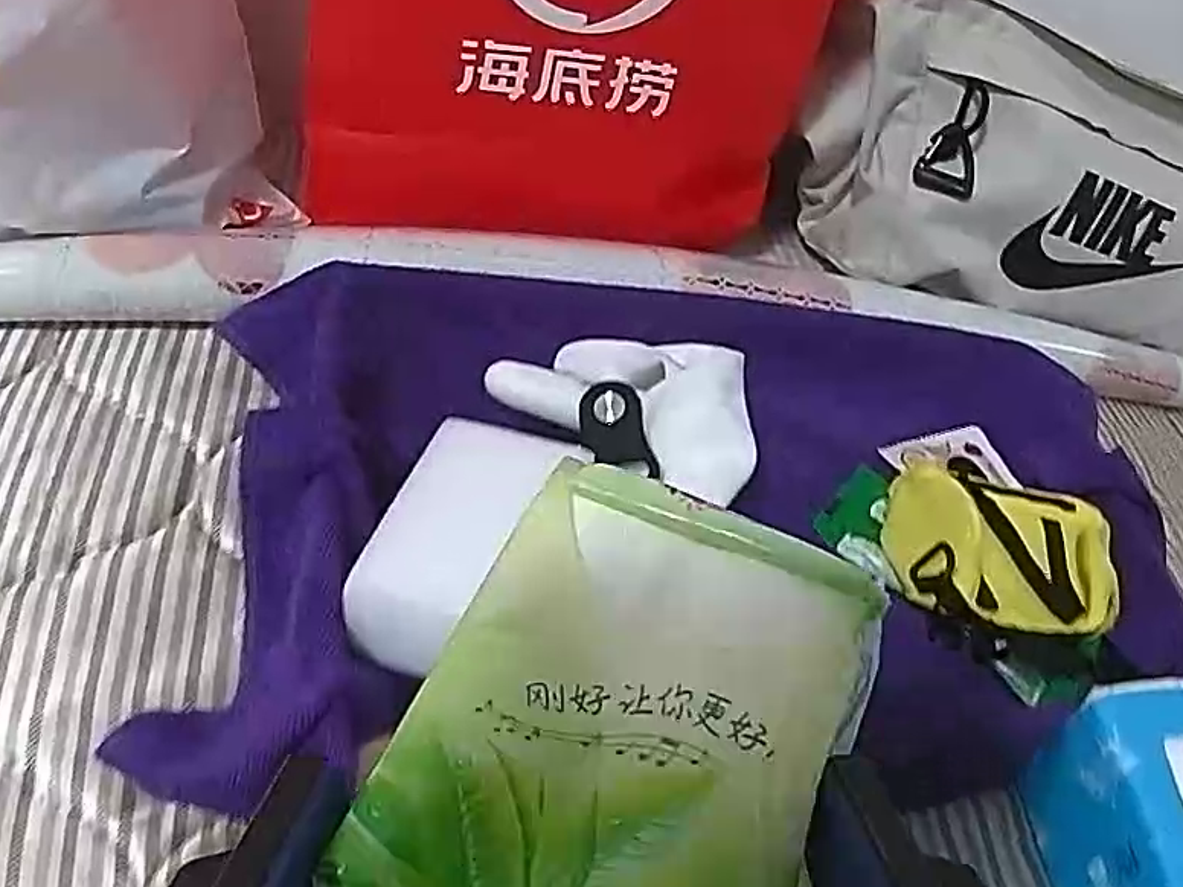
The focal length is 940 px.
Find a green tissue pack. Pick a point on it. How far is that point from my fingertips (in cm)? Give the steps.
Where the fingertips would meet: pixel (574, 777), depth ≈ 13.1 cm
Green tissue pack: pixel (570, 846), depth ≈ 10.5 cm
Forward = object depth - fingertip depth = 10.5 - 13.1 = -2.6 cm
Right of the fingertips ≈ 0.0 cm
Down from the fingertips ≈ 0.2 cm
Straight-line distance = √(forward² + right² + down²) = √((-2.6)² + 0.0² + 0.2²) = 2.6 cm
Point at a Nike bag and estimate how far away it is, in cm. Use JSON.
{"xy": [985, 159], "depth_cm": 42.1}
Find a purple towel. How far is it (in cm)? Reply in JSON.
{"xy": [366, 358], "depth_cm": 32.7}
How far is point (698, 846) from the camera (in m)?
0.106
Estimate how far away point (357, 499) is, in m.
0.276
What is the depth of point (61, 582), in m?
0.274
